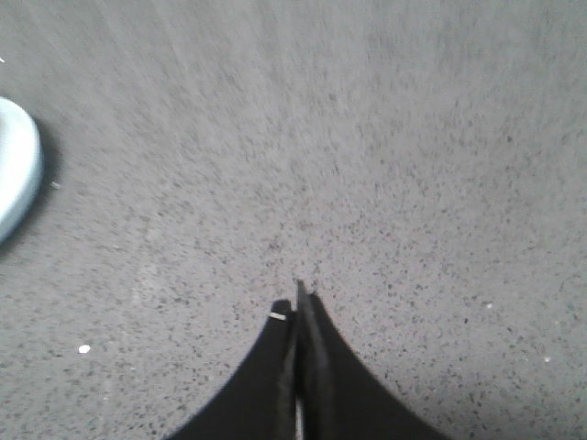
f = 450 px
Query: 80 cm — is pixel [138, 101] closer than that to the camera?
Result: yes
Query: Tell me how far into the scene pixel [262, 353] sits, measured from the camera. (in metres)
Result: 0.086 m, roughly.
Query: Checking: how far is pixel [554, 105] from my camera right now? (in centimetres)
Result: Around 31.1 cm.
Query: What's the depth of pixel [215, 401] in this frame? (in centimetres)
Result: Depth: 7.2 cm.
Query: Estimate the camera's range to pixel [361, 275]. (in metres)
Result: About 0.255 m from the camera.
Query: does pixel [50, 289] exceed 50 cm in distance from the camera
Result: no
